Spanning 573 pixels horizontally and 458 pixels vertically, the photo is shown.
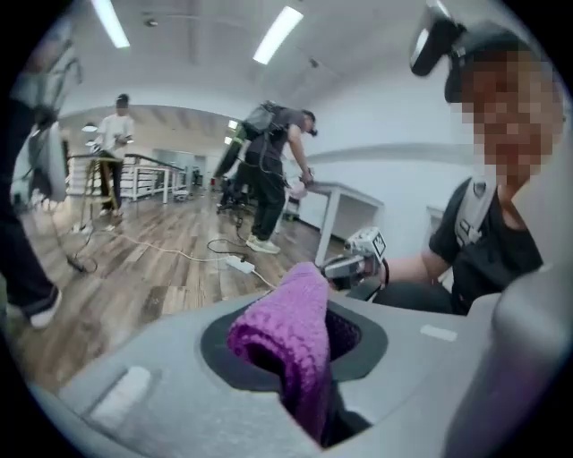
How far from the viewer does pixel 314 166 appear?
2.67m

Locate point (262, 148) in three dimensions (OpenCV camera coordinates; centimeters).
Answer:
(-20.4, -60.0, 95.6)

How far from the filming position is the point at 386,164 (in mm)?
1457

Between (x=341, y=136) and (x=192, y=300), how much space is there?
2656 millimetres

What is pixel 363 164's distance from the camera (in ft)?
5.71

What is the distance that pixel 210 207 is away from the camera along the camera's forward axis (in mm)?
2664

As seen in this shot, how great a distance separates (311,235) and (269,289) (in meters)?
1.56

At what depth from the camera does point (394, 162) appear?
4.471ft

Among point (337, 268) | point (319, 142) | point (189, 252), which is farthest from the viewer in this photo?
point (319, 142)

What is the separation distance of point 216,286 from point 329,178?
234.5 cm

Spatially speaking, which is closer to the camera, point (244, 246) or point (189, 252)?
point (189, 252)

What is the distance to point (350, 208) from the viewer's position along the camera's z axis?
1962mm

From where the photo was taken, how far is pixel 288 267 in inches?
43.47

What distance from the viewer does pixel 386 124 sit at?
128.1 centimetres

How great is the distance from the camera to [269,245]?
4.274 ft

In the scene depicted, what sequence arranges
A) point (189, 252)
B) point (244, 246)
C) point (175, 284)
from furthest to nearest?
point (244, 246) → point (189, 252) → point (175, 284)

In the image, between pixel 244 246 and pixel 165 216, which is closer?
pixel 244 246

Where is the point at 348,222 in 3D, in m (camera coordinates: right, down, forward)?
(0.913, -0.053, 1.989)

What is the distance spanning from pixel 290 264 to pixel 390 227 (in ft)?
4.27

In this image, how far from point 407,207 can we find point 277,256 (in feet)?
5.11

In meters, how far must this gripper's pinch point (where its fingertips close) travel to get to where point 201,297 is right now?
0.71

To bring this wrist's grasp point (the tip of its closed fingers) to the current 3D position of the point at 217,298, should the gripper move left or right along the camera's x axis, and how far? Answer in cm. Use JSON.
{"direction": "left", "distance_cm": 37.7}

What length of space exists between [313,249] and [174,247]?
1450mm

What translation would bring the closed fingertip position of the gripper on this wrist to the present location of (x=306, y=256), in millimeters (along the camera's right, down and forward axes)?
(174, 266, 1280)

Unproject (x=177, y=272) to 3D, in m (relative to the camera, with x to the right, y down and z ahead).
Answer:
(-0.681, 0.286, 0.670)

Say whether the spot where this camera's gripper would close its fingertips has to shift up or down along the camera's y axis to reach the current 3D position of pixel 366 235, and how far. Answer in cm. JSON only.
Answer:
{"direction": "up", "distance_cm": 2.8}

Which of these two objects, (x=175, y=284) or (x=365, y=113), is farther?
(x=365, y=113)
